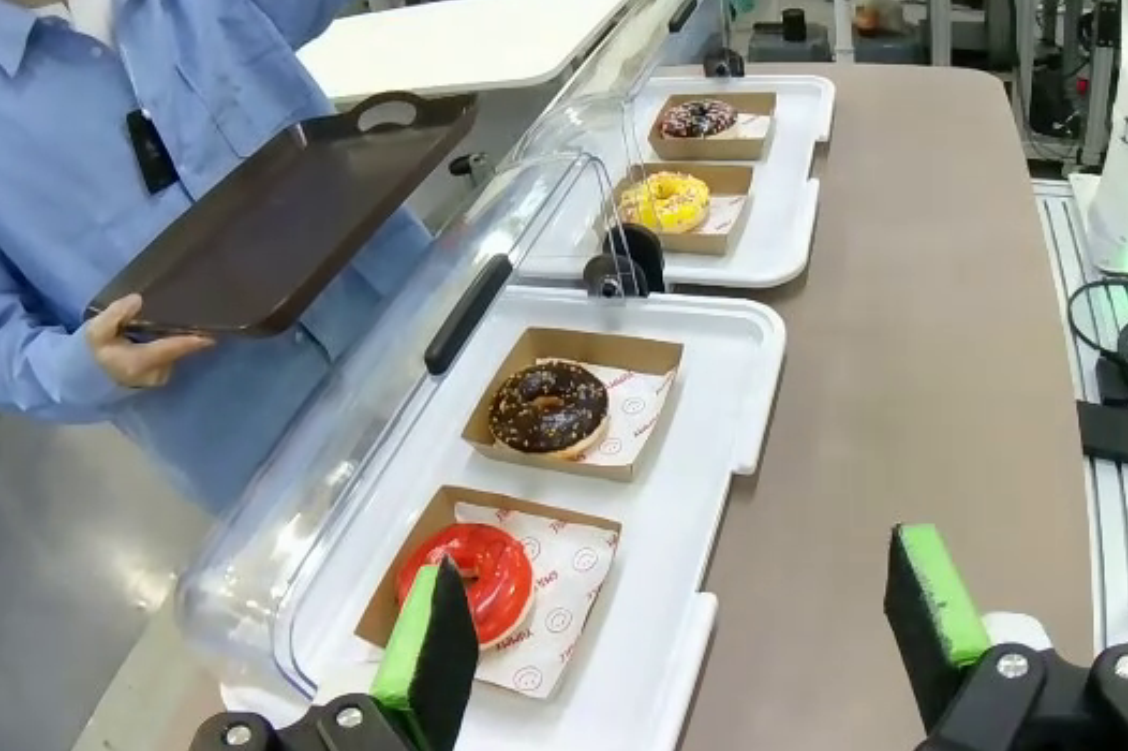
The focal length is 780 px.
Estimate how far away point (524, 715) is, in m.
0.43
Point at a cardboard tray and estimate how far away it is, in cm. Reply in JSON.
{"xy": [640, 355], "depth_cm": 63.3}
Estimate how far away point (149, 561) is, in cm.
173.6
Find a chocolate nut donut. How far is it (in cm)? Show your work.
Pixel: (550, 408)
Opposite edges: (493, 398), (606, 416)
Size in pixels = √((606 − 493)² + (416 − 398)²) = 114 px
True size ≈ 8.9 cm
Distance = focal length × true size / size in pixels = 780 × 8.9 / 114 = 60.9 cm
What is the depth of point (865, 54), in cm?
233.2
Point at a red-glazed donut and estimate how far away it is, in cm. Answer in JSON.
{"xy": [492, 558], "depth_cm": 48.7}
